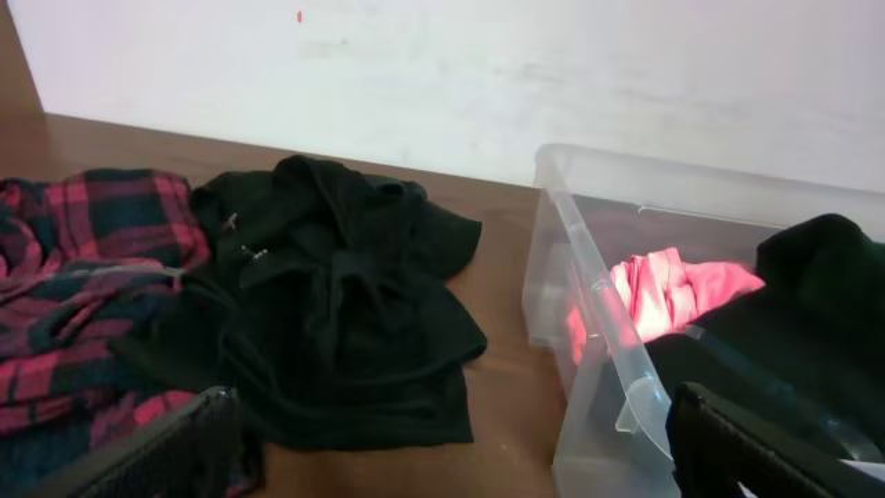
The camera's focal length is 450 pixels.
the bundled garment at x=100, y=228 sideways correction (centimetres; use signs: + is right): -25.6
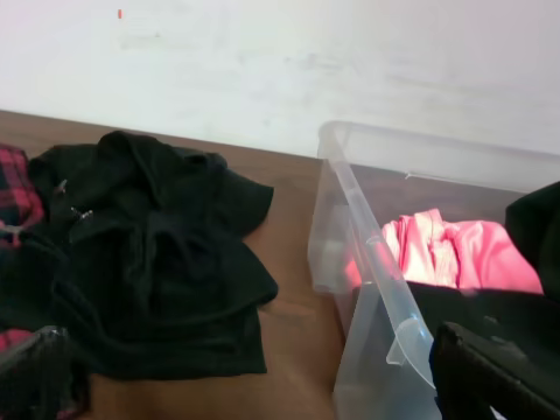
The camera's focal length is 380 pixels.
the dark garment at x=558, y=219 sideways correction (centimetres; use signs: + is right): +29.4
